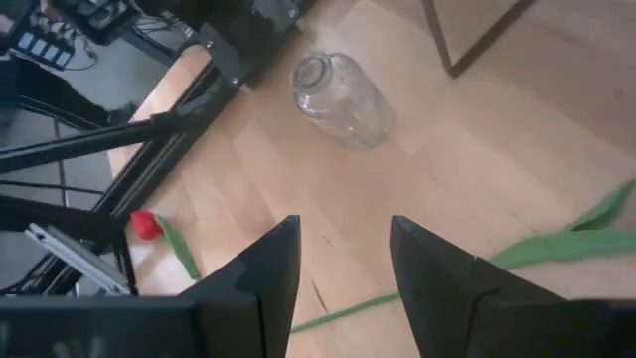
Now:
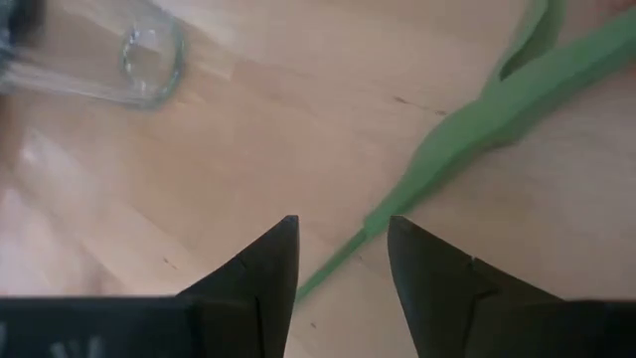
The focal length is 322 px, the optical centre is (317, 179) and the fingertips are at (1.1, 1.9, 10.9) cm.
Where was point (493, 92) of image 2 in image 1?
[565, 236]
